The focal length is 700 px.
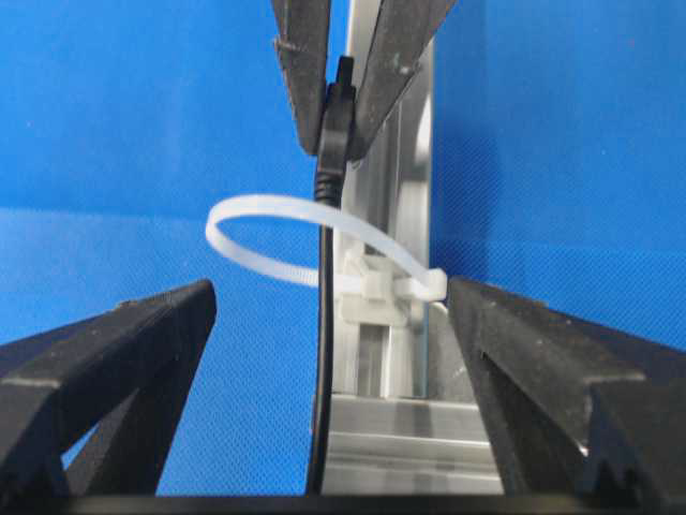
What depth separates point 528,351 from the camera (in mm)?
108

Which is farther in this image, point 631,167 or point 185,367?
point 631,167

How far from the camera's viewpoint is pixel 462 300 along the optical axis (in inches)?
5.91

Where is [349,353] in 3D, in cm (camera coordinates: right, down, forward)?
(0.3, 2.4, 19.2)

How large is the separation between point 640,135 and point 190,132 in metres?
0.162

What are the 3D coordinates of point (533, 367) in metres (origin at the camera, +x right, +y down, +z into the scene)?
(0.030, 0.015, 0.106)

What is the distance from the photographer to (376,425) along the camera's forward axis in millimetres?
184

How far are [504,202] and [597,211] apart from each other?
3.2cm

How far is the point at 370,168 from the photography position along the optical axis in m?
0.220

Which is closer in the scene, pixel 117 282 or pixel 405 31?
pixel 405 31

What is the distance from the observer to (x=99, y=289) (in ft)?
0.754

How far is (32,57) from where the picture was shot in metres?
0.269

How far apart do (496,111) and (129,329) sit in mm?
184

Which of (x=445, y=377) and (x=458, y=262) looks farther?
(x=458, y=262)

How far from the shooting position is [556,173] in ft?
0.800

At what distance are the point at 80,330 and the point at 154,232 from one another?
0.135m

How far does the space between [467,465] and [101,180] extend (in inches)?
6.20

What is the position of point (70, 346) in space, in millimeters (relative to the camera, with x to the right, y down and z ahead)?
(-38, 11, 99)

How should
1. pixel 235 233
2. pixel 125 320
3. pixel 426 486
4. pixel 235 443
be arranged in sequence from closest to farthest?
1. pixel 125 320
2. pixel 426 486
3. pixel 235 443
4. pixel 235 233

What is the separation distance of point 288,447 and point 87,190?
11.5 centimetres

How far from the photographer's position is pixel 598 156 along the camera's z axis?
0.246m

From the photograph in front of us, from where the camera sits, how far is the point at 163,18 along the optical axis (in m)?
0.275

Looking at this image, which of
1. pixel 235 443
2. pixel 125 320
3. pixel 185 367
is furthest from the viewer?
pixel 235 443
